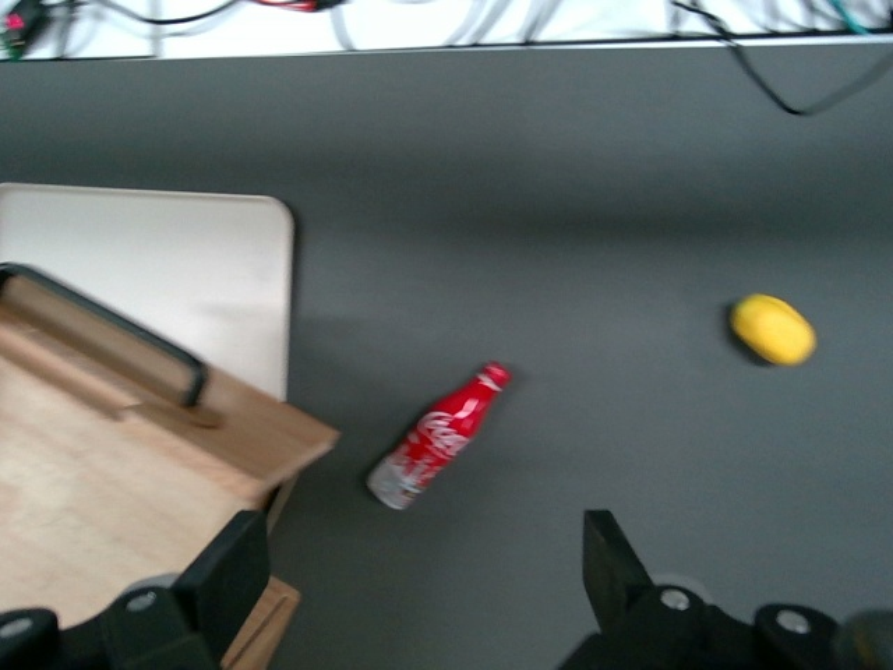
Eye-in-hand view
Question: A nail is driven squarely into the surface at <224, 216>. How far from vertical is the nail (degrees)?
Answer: Around 1 deg.

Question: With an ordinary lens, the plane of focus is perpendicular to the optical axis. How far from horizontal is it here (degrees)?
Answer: Around 7 deg.

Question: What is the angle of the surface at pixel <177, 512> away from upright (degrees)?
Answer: Around 85 deg.

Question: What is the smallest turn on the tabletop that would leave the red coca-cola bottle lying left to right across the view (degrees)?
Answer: Around 47 deg.

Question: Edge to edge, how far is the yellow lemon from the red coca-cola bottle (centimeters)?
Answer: Around 23.3 centimetres.

